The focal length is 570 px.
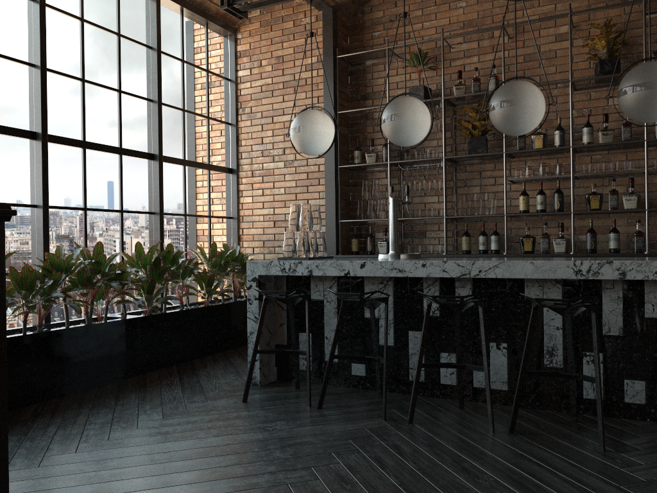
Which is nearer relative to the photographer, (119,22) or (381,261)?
(381,261)

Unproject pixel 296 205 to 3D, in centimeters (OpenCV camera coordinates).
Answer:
(-24, -31, 430)

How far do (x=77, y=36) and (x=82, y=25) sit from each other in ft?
0.33

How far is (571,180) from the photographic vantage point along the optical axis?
4.93 meters

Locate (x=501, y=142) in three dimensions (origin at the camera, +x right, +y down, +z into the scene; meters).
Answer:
(1.69, -1.01, 5.56)

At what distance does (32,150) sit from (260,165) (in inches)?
99.8

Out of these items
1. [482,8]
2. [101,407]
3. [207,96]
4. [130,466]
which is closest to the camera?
[130,466]

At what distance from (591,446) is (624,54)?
3670 mm

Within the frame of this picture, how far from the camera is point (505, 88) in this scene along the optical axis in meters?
3.48

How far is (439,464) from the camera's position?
2.58 metres

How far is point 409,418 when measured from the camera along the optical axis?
318 cm

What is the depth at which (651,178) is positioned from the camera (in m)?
4.97

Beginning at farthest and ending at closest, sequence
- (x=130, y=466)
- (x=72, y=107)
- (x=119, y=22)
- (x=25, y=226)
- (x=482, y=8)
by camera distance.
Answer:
(x=482, y=8) > (x=119, y=22) > (x=72, y=107) > (x=25, y=226) > (x=130, y=466)

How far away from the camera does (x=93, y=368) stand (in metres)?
4.11

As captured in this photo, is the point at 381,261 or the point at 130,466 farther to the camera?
the point at 381,261

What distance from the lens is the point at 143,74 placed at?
17.5ft

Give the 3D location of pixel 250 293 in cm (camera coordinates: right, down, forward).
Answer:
(-56, 34, 410)

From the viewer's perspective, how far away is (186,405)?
361 centimetres

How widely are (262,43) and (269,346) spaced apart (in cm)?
371

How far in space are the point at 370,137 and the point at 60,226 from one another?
3241 mm

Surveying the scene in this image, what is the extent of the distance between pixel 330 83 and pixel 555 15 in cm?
224

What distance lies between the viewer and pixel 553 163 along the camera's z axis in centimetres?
534

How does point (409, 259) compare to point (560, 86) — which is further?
point (560, 86)
